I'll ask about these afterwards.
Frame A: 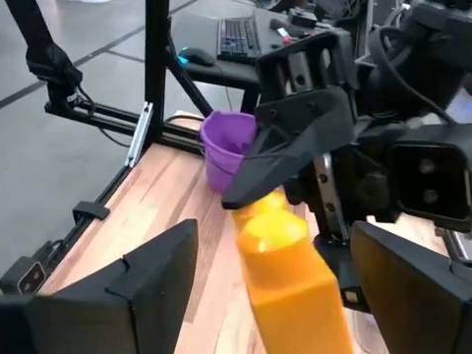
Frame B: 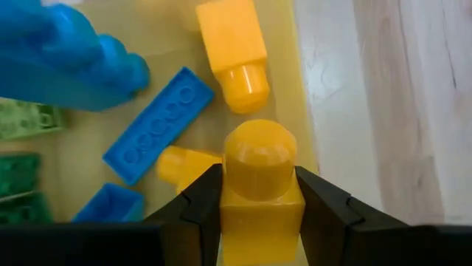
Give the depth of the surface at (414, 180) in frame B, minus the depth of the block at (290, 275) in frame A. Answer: 76 mm.
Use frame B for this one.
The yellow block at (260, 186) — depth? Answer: About 80 mm.
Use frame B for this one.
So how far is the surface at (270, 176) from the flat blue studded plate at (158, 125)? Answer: About 128 mm.
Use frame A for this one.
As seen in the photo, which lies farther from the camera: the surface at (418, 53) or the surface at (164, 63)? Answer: The surface at (164, 63).
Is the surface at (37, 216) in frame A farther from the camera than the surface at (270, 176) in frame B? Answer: Yes.
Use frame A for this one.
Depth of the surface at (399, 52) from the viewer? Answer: About 220 mm.
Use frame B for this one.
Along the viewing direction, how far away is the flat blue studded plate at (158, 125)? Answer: About 184 mm.
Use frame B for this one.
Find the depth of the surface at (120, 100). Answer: About 183 mm.
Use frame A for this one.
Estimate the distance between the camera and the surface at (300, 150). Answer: About 159 mm.
